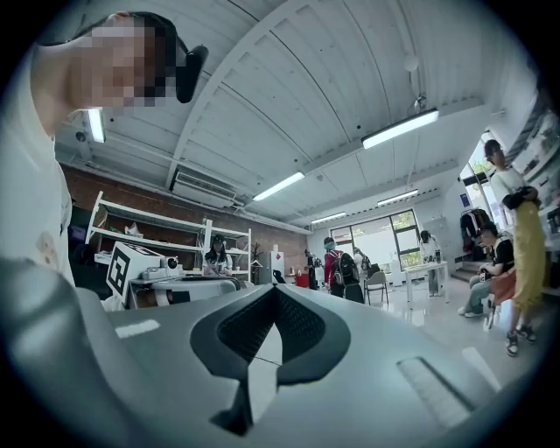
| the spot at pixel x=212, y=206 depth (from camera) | 310 cm. |
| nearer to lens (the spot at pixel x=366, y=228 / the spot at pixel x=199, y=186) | The spot at pixel x=199, y=186. |
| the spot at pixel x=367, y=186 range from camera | 313 cm. |
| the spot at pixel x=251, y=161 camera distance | 224 cm. |
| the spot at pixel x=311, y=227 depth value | 596 cm. |
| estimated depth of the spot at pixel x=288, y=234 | 525 cm. |
